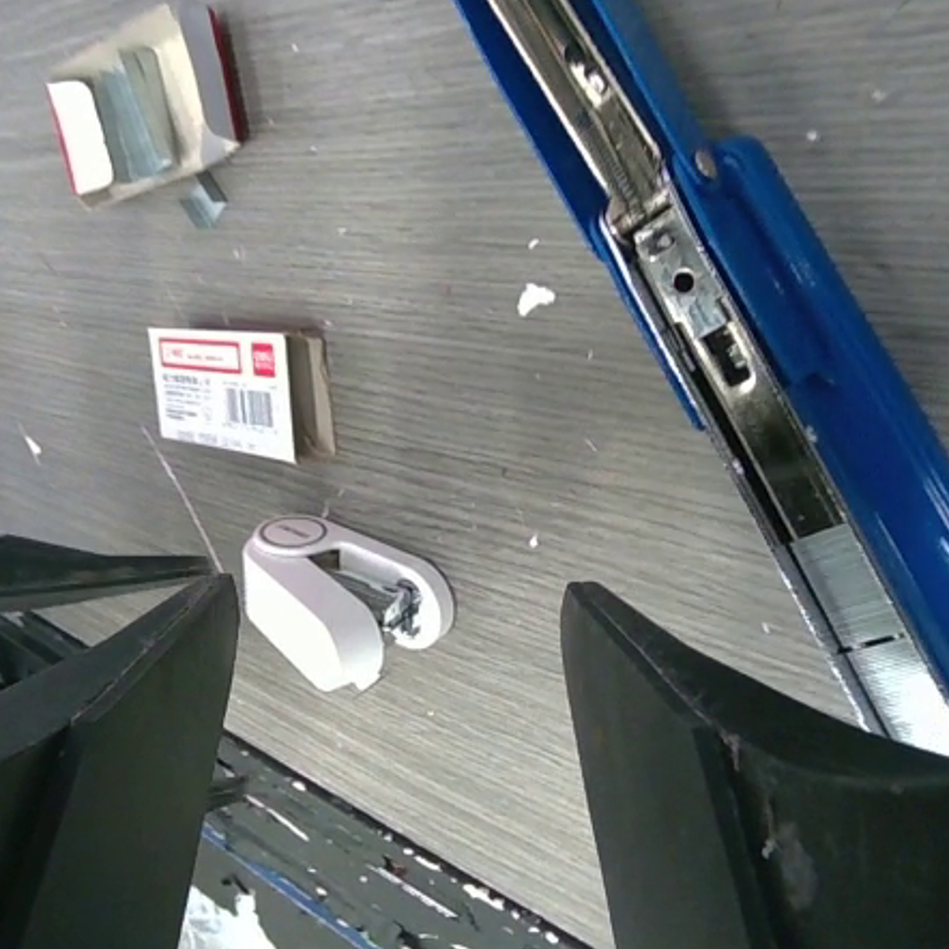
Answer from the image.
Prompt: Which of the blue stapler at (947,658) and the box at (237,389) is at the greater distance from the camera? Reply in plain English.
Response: Depth comparison of the blue stapler at (947,658) and the box at (237,389): the farther is the box.

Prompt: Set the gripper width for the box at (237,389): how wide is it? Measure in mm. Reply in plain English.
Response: The box at (237,389) is roughly 37mm across.

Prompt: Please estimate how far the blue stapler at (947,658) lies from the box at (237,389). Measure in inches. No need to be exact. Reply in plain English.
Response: The segment joining the blue stapler at (947,658) and the box at (237,389) has a length of 8in.

